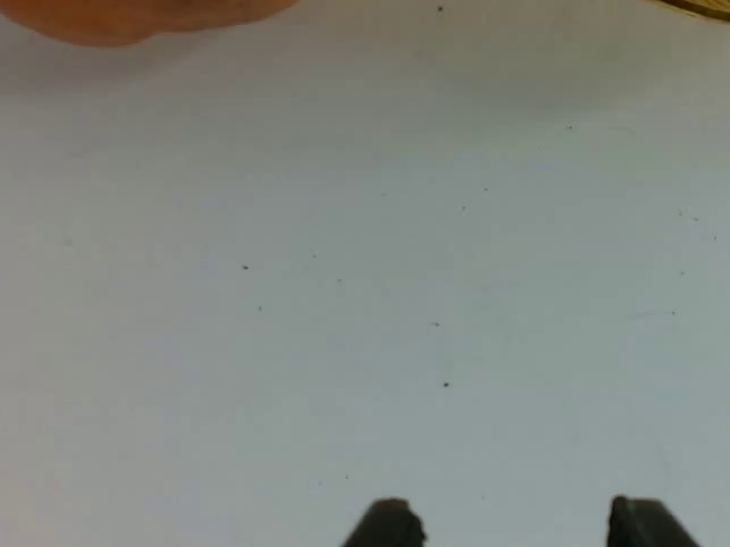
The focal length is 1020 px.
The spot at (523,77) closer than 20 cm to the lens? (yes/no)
No

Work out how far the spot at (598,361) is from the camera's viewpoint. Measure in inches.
11.0 in

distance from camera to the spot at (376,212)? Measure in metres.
0.275 m

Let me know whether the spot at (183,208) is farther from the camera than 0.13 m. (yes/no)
Yes

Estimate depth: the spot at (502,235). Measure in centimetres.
28.0 cm

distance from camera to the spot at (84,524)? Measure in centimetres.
25.7 cm

